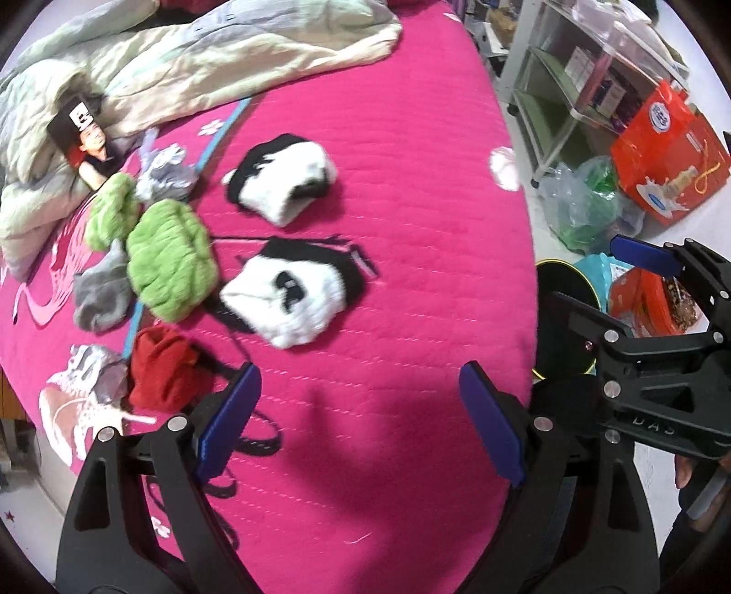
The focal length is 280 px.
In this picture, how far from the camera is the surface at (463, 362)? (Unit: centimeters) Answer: Around 17.7 centimeters
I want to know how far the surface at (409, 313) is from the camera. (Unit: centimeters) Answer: Around 18.5 centimeters
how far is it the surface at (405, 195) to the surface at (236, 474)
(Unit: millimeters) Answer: Around 245 millimeters
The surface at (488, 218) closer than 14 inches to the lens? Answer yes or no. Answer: Yes
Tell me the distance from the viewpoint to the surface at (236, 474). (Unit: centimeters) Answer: Around 15.2 centimeters
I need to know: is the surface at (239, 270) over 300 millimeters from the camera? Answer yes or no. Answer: No
